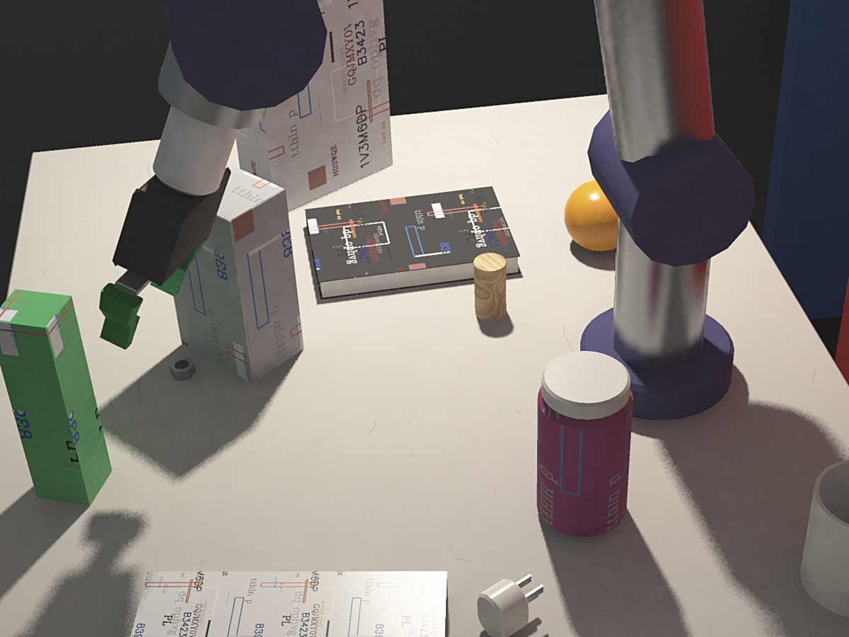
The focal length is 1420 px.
- Is the camera more than 0.7 metres away from the box @ (52, 396)?
[A] Yes [B] No
- A
- how far is it the charger @ (506, 606) to the nut @ (182, 369)
[A] 0.22 metres [B] 0.75 metres [C] 1.38 metres [D] 0.40 metres
- D
- Point (663, 66) and the nut @ (182, 369): which of them is farther from the lens?
[A] the nut @ (182, 369) [B] point (663, 66)
- A
